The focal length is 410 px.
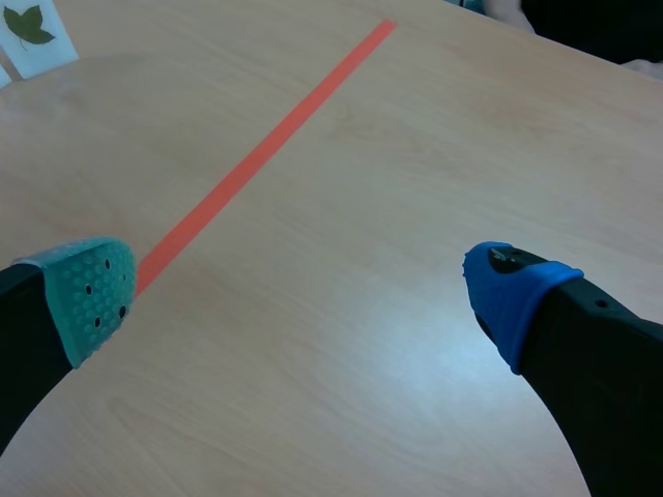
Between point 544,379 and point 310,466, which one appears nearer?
point 544,379

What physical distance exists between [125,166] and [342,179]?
205mm

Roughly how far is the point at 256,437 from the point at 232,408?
26 millimetres

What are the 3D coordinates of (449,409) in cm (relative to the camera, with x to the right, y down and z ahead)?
(7.9, 11.7, 28.8)

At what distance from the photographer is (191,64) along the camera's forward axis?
1.516 feet

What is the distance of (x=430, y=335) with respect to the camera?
316mm

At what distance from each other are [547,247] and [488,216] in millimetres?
59

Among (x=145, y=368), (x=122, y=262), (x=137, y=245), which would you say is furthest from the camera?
(x=137, y=245)

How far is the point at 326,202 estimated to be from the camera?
37.5 cm

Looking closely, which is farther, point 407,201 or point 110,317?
point 407,201

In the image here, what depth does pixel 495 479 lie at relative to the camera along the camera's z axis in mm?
267

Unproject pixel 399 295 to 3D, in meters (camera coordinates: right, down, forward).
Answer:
(0.050, 0.040, 0.332)

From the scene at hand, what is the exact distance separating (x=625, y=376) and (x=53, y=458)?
31.7cm

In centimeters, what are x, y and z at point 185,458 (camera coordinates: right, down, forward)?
(-9.9, 13.7, 26.0)

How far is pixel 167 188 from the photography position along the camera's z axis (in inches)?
14.52

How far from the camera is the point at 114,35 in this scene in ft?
1.568

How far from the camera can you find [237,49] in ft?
1.585

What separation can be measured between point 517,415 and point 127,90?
0.480 meters

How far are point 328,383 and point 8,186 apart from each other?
0.331 m

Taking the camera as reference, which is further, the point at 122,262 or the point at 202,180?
the point at 202,180

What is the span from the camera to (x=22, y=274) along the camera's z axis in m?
0.080

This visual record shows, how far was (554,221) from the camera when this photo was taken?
385 millimetres

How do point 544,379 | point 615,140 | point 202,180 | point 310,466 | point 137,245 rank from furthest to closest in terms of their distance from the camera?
point 615,140 → point 202,180 → point 137,245 → point 310,466 → point 544,379
